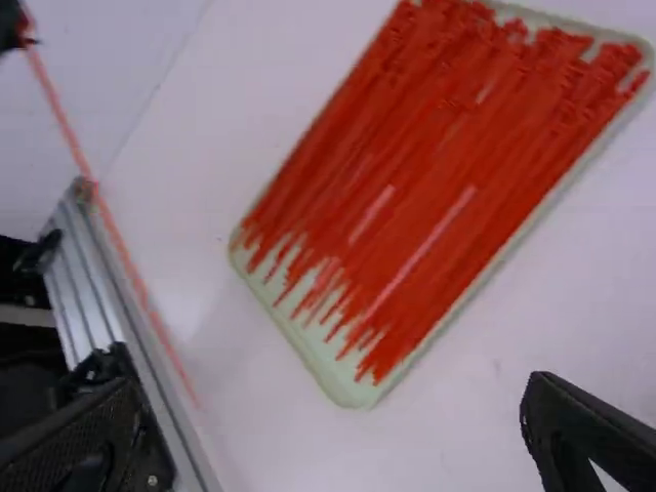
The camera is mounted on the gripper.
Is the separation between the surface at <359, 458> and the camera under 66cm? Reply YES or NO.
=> YES
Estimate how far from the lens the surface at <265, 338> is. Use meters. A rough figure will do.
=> About 0.43m
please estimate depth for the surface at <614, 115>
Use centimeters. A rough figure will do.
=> About 29cm
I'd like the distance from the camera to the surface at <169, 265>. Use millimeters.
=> About 553mm
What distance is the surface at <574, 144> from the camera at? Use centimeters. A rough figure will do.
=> About 30cm
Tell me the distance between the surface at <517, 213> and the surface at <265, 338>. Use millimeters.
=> About 272mm
